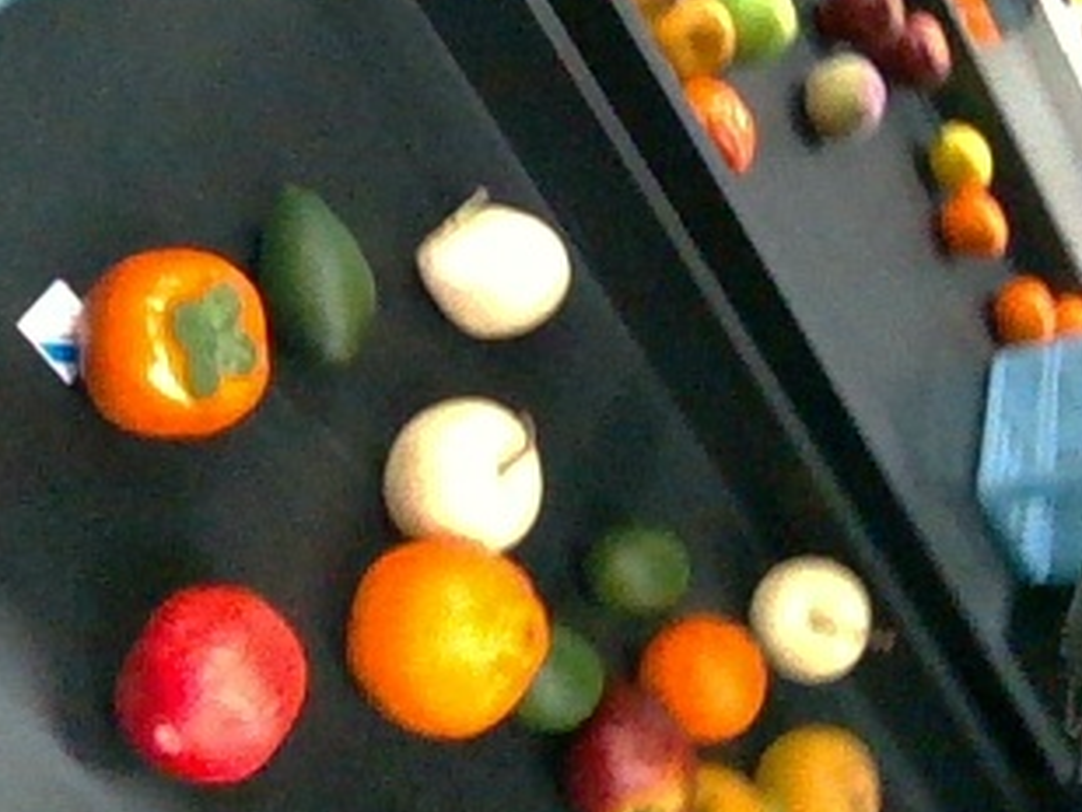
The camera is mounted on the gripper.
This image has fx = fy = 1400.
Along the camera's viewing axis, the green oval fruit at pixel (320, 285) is twenty-eight inches out.
